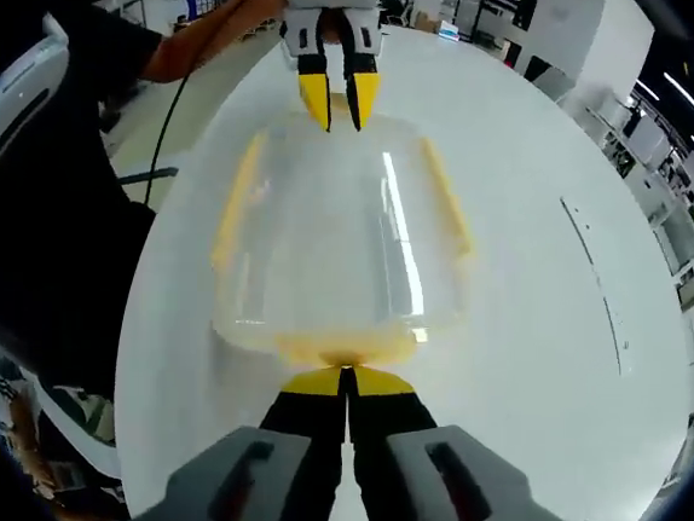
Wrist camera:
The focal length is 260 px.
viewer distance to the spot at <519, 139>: 0.382 metres
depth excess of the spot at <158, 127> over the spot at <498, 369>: 1.522 metres
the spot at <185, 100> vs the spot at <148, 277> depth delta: 1.760 metres
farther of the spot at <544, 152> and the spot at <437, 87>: The spot at <437, 87>
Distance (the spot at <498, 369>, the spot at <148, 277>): 0.335 metres
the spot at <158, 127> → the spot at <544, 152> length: 2.783 metres
